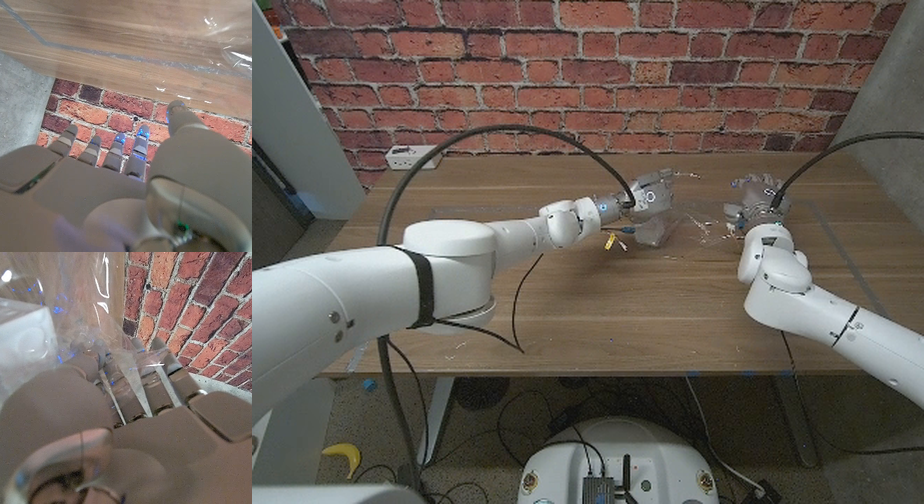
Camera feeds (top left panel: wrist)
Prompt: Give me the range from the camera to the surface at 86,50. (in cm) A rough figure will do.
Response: Around 32 cm

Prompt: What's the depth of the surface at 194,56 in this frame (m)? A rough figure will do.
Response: Around 0.25 m

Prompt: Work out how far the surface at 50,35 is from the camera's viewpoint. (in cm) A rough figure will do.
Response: Around 30 cm

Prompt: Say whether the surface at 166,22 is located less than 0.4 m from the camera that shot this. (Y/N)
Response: Y

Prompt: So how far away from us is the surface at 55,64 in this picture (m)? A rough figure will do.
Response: Around 0.46 m

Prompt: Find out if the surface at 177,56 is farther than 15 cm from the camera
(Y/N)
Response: Y

